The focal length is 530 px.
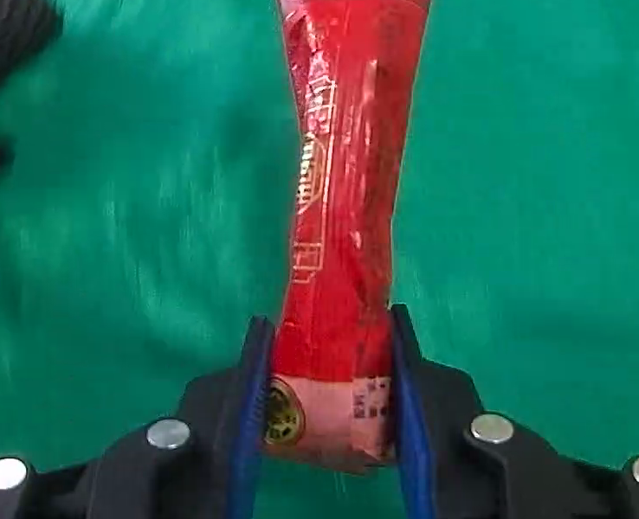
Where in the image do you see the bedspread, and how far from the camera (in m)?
(625, 152), 0.180 m

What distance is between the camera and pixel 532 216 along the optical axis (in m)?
0.17

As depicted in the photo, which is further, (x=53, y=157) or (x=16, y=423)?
(x=53, y=157)

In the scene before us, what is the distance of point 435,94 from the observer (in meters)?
0.19

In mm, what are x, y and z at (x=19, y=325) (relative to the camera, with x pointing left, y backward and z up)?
(99, -156, -24)

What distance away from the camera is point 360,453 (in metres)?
0.10

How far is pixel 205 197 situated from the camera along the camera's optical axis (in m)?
0.17

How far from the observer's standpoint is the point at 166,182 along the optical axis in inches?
6.95

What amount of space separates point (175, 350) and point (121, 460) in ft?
0.27

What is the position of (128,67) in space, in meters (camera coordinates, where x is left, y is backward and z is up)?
(0.080, -0.202, 0.079)

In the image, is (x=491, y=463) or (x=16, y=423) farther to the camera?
(x=16, y=423)

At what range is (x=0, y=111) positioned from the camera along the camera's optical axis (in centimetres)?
19.6

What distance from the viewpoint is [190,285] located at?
6.31 inches

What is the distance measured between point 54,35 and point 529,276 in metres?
0.22

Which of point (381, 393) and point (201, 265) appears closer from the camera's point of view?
point (381, 393)

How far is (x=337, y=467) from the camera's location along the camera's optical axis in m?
0.10

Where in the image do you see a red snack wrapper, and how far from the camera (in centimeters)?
(353,152), 11.3 centimeters

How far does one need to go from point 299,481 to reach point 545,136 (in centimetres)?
14.7

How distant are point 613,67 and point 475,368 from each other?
0.15 m
